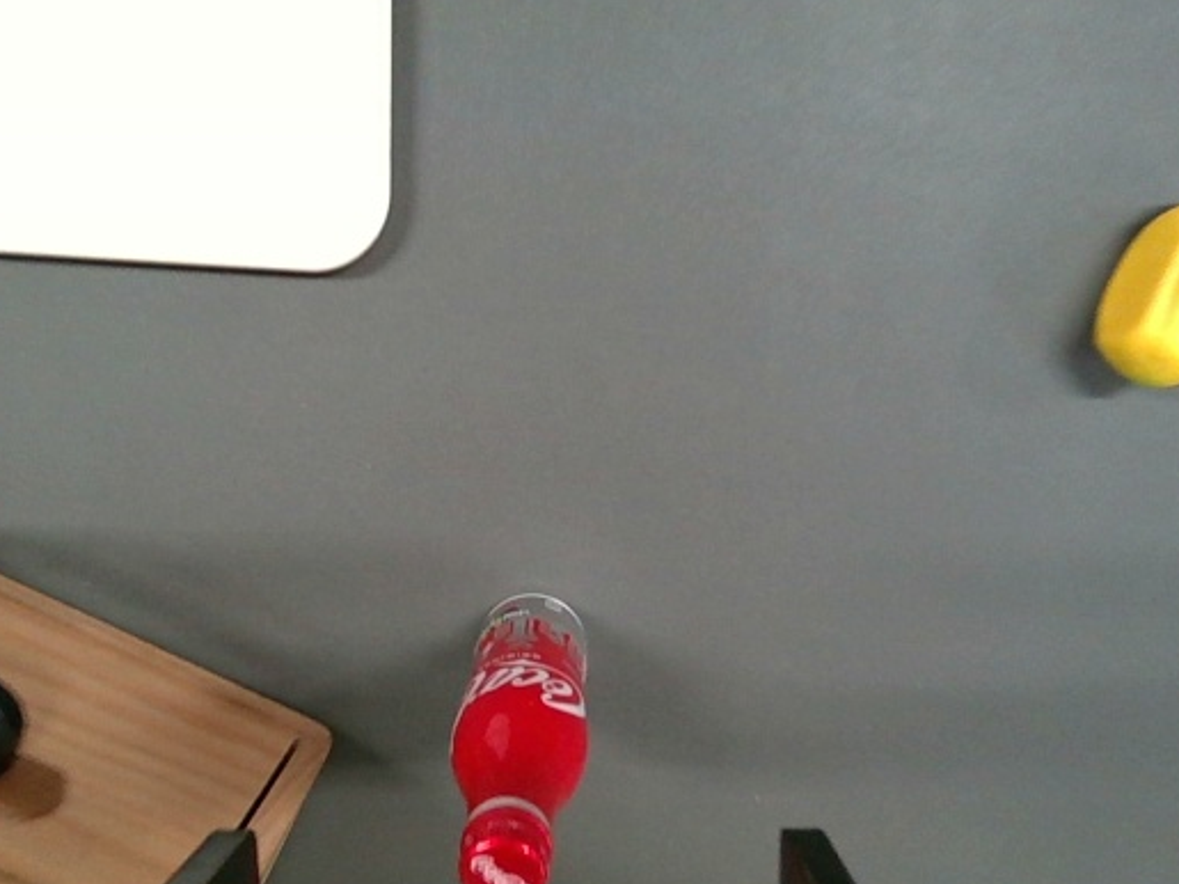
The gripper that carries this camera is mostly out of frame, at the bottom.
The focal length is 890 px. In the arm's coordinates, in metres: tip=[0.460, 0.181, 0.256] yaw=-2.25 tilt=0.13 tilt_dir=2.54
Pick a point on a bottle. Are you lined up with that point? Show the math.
Bottle: at (520, 738)
Going straight down, the gripper lands at: (539, 516)
Error right in the image: about -0.006 m
Error up in the image: about -0.052 m
Image right, in the arm's axes = (cos(yaw), sin(yaw)) = (cos(-2.25), sin(-2.25)) = (-0.628, -0.778)
Image up, in the arm's axes = (-sin(yaw), cos(yaw)) = (0.778, -0.628)
Move = error right * image right + error up * image up = -0.006 * (-0.628, -0.778) + (-0.052) * (0.778, -0.628) = (-0.037, 0.037) m
Target = tip + move = (0.460, 0.181) + (-0.037, 0.037) = (0.423, 0.218) m
Length of the move = sqrt((-0.037)^2 + 0.037^2) = 0.052 m
Lined up (within 0.02 m)? 0.052 >= 0.02, so no
